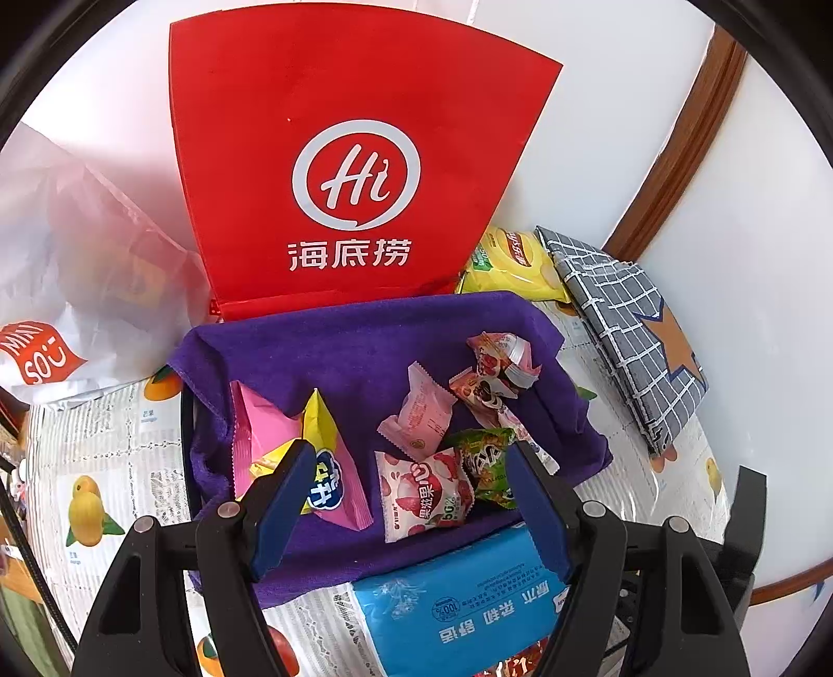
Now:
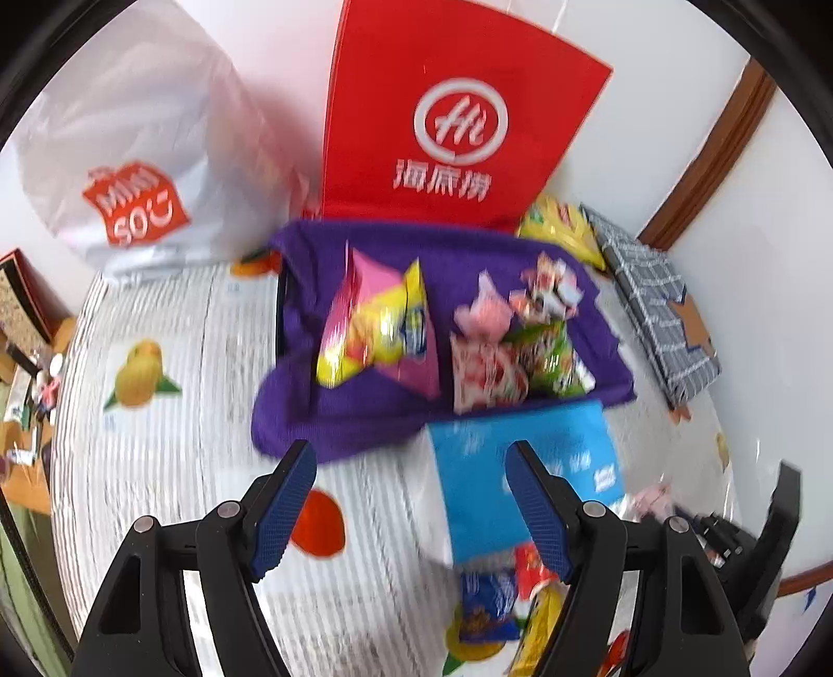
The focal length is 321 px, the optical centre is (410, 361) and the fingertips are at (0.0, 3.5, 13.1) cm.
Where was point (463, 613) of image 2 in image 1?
out of view
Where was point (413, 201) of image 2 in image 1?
[321, 282]
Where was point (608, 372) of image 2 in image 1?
[576, 453]
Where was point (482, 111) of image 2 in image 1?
[382, 156]
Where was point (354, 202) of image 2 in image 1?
[252, 298]
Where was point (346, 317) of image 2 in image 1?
[248, 467]
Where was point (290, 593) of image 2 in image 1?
out of view
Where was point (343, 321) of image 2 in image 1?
[246, 469]
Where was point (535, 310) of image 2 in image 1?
[481, 396]
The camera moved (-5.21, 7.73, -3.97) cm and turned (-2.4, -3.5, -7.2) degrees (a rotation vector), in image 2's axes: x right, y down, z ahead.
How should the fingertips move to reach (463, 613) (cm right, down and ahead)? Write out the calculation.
In image 1: out of view, so can't triangulate
Estimated depth ≈ 17.4 cm
Right of the camera ≈ 3.8 cm
Down from the camera ≈ 17.9 cm
Offset = (right, down, depth) − fingertips = (3.8, 17.9, 17.4) − (0.0, 3.5, 13.1) = (3.8, 14.4, 4.3) cm
If I closed now, would that point be between the fingertips? no
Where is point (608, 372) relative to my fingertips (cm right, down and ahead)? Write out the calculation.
In image 1: (576, 453)
Lens distortion: too large to triangulate
Estimated depth ≈ 29.5 cm
Right of the camera ≈ 21.2 cm
Down from the camera ≈ 1.1 cm
Offset = (right, down, depth) − fingertips = (21.2, 1.1, 29.5) − (0.0, 3.5, 13.1) = (21.2, -2.4, 16.4) cm
If I closed now, would that point be between the fingertips? no
